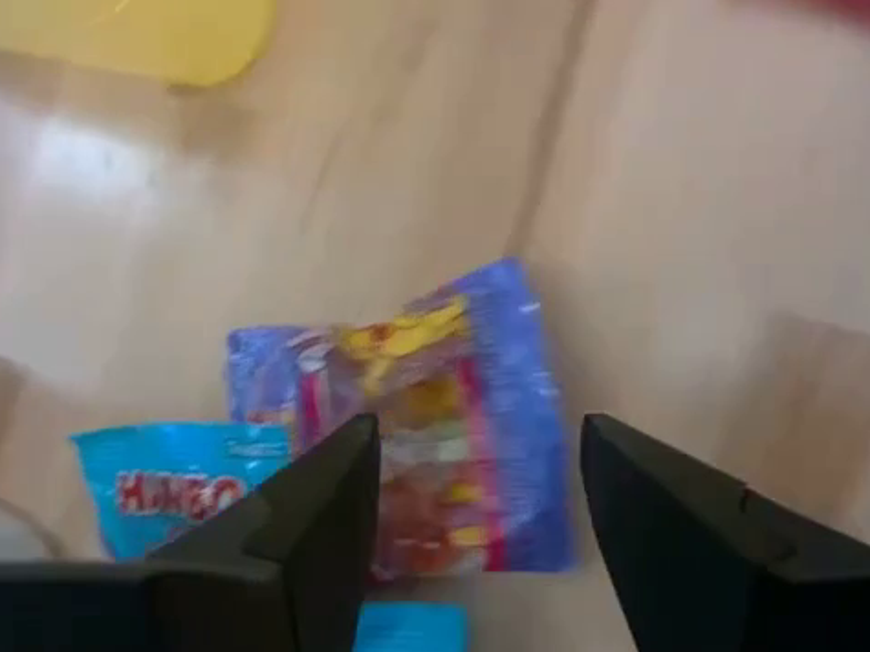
The purple multicolour packet at <424, 412>: still ahead of the fingertips after they advance 6 centimeters in the direction they face? Write 1 for yes and 0 for no.
Answer: 0
What forward advance puts the fingertips level with the blue packet at <167, 495> in centimeters?
Answer: 3.0
Quick one: lateral offset from the jaws to the blue packet at <167, 495> in centimeters?
Answer: left by 7.6
In the tool frame, what's the up/down move from the current aim to the blue packet at <167, 495> in centimeters?
Answer: down by 3.4
how far is the purple multicolour packet at <424, 412> off the gripper centerline, left or right in centimeters?
Answer: left by 1.1
